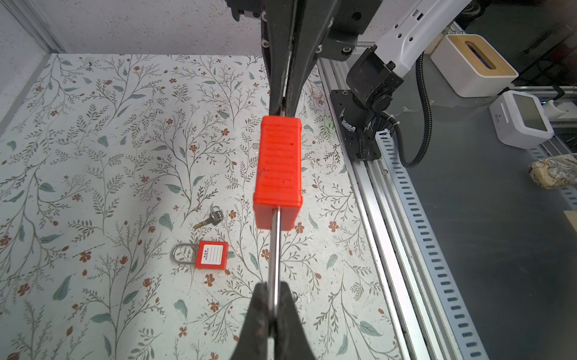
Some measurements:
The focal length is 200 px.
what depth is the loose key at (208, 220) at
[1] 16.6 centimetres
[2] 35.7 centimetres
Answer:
2
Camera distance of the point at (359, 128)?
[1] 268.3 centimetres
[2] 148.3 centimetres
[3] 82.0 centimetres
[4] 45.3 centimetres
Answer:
4
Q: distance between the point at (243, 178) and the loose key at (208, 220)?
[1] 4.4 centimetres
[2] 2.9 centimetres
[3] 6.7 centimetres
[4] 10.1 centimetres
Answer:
4
